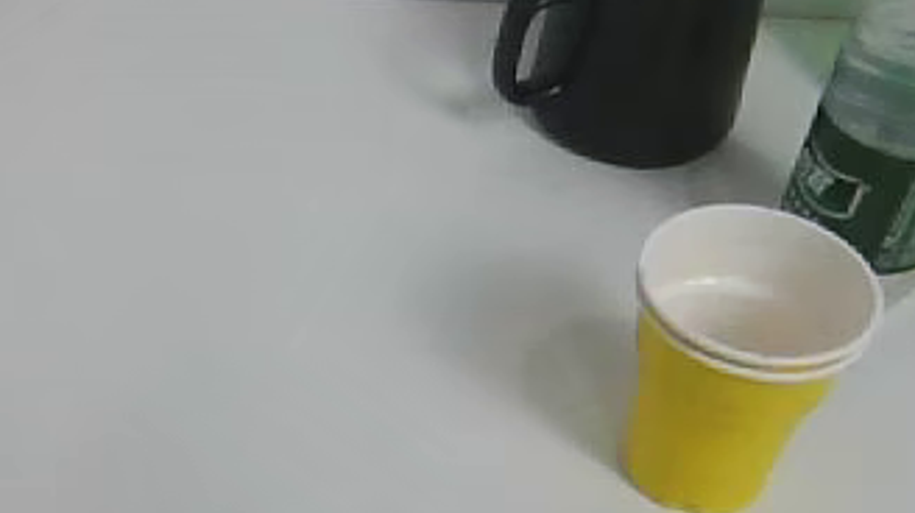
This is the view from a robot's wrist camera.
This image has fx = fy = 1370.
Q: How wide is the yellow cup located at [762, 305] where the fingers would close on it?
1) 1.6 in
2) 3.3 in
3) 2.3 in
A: 3
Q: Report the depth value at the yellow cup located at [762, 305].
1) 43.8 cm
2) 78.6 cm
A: 1
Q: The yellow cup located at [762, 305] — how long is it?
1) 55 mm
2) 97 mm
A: 2
